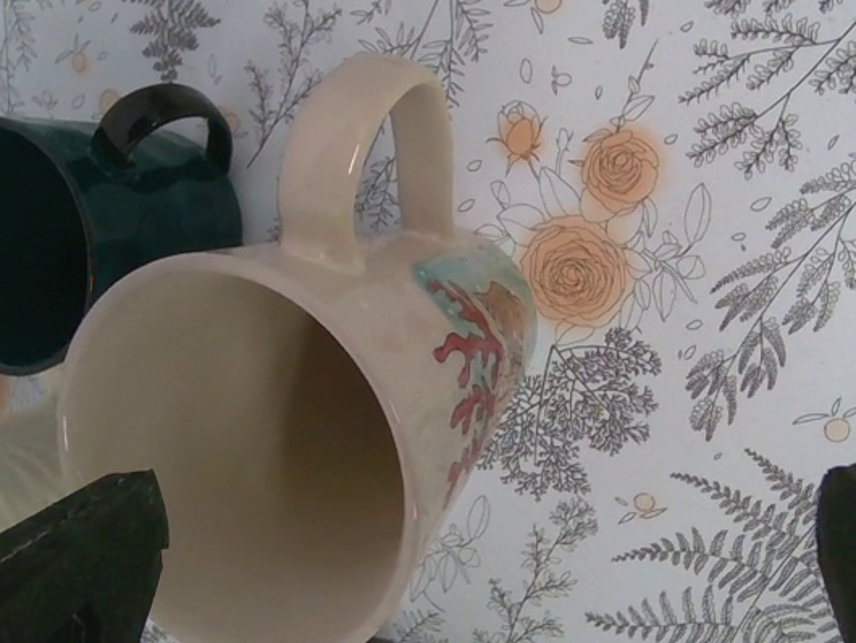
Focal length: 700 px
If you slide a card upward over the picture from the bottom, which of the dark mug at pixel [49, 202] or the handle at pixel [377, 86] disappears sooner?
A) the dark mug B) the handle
A) the dark mug
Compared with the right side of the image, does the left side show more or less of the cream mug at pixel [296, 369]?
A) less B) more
B) more
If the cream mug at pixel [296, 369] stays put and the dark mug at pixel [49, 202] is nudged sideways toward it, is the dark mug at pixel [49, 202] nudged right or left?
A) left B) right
B) right
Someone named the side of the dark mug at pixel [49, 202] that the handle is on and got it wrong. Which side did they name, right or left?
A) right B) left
B) left
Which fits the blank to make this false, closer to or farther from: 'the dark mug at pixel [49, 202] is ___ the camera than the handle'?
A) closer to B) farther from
A) closer to
